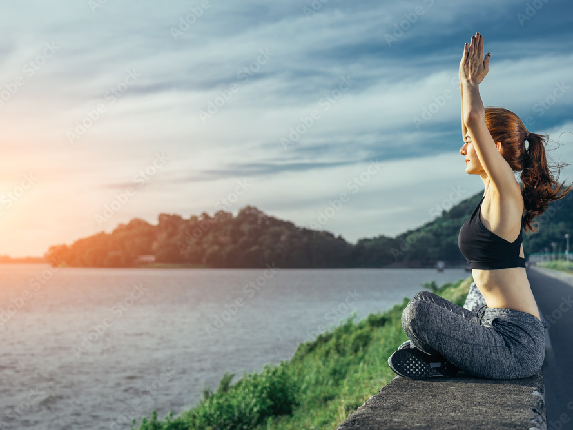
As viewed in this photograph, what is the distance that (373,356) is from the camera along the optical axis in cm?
1131

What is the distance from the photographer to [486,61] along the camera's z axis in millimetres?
3370

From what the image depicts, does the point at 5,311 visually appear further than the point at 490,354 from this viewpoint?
Yes

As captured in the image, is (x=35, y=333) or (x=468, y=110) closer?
(x=468, y=110)

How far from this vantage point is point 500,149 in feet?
11.4

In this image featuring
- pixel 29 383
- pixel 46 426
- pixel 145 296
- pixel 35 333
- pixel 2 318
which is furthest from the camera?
pixel 145 296

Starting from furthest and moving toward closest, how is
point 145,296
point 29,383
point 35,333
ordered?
point 145,296
point 35,333
point 29,383

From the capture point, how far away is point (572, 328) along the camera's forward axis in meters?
11.8

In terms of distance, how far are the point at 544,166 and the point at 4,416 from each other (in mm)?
19974

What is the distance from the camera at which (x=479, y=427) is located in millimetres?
2511

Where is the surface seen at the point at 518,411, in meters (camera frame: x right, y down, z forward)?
(1.18, 1.00, 2.75)

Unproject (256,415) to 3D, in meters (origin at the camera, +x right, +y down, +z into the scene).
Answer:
(-0.58, 3.94, 10.51)

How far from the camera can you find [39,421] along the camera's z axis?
17.4 meters

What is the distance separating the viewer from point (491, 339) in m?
3.32

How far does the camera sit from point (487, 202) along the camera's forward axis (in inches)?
133

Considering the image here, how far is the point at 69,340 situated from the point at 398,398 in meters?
39.9

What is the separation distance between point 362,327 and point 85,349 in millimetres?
22505

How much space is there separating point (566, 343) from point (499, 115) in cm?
805

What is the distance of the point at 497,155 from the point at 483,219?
410 mm

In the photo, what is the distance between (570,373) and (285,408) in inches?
222

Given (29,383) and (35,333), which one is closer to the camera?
(29,383)

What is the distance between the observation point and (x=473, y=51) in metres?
3.36

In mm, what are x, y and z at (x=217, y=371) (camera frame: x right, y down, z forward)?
(-2928, 6615, 22637)
